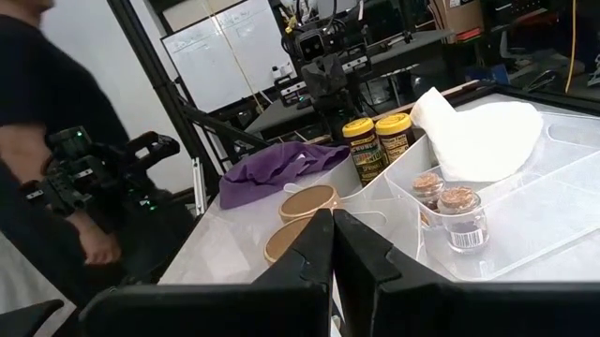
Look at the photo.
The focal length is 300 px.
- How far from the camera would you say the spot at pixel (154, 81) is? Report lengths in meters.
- The estimated depth of the spot at pixel (154, 81) from the camera is 0.71 meters.
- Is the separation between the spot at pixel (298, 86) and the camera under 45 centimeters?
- No
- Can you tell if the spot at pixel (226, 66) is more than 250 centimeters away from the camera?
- Yes
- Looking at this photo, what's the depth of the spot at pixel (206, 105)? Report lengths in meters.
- The spot at pixel (206, 105) is at a depth of 3.55 meters.
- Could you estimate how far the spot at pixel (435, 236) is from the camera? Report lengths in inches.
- Seen from the camera, the spot at pixel (435, 236) lies at a depth of 14 inches.
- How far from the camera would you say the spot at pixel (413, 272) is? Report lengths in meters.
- The depth of the spot at pixel (413, 272) is 0.06 meters.
